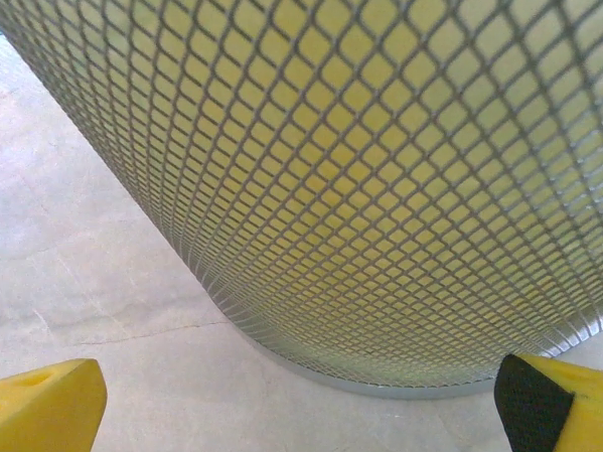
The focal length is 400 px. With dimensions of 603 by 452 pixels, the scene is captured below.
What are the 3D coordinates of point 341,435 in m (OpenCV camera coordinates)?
(0.015, 0.077, 0.144)

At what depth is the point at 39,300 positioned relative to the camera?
0.658ft

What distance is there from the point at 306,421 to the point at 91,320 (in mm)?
115

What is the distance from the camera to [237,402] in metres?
0.157

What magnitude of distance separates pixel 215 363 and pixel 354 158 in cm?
13.1

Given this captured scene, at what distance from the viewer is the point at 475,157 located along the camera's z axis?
6.4 cm

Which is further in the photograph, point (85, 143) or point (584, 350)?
point (85, 143)

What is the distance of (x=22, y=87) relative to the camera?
0.356 meters

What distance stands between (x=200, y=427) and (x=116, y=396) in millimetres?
41

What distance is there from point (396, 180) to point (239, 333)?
0.128 metres

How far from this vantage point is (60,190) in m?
0.255

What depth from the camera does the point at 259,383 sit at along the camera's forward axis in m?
0.160

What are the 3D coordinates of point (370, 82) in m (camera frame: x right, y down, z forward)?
(0.010, -0.021, 0.058)

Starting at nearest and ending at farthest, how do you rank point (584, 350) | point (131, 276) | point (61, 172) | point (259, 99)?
point (259, 99) < point (584, 350) < point (131, 276) < point (61, 172)

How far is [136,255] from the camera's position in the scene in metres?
0.211

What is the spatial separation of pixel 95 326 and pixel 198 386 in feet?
0.210

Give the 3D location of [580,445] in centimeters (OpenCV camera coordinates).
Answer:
(4.8, 3.8, 6.9)

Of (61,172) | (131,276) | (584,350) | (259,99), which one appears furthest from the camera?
(61,172)

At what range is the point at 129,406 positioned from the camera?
0.527ft

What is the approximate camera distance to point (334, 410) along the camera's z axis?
15.0 centimetres

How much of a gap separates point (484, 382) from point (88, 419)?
0.134m

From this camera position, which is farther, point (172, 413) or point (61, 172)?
point (61, 172)
